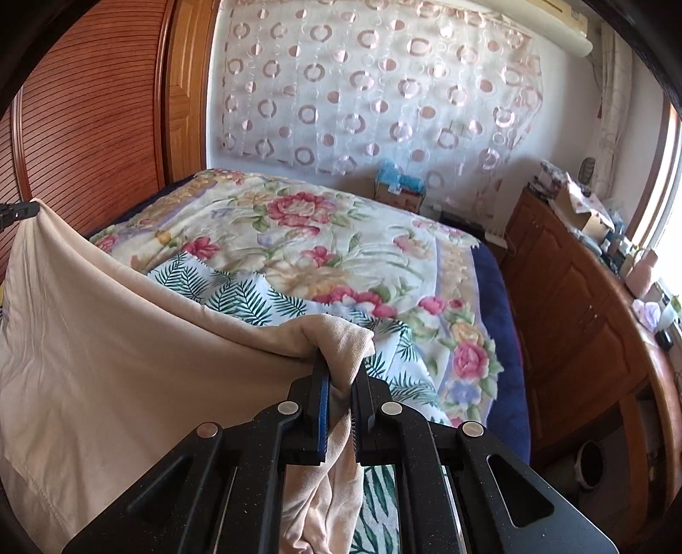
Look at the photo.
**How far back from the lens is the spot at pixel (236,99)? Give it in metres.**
The distance between the lens and the spot at pixel (236,99) is 1.405 metres.

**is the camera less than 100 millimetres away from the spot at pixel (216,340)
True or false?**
false

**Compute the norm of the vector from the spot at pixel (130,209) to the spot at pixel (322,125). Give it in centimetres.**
Going straight from the spot at pixel (130,209) to the spot at pixel (322,125) covers 124.7 centimetres.

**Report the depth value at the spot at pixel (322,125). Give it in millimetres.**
In camera coordinates, the spot at pixel (322,125) has a depth of 1459 millimetres.

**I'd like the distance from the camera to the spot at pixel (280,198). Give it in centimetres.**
The spot at pixel (280,198) lies at roughly 97.7 centimetres from the camera.

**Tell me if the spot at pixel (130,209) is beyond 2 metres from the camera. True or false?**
false

